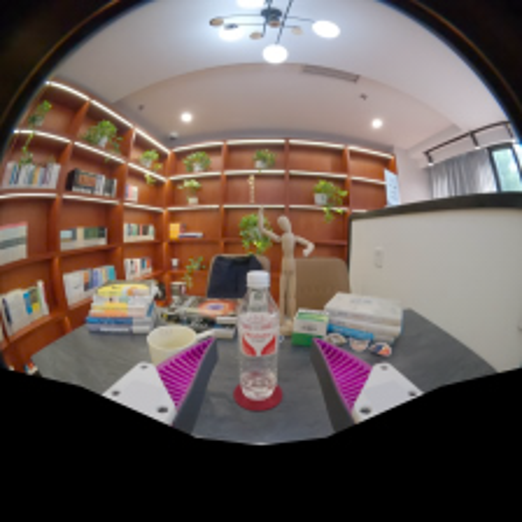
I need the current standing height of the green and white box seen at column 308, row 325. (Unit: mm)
74 mm.
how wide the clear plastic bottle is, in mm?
56 mm.
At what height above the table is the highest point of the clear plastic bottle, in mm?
220 mm.
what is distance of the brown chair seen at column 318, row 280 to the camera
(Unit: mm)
1187 mm.
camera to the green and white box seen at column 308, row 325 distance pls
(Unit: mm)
472 mm.
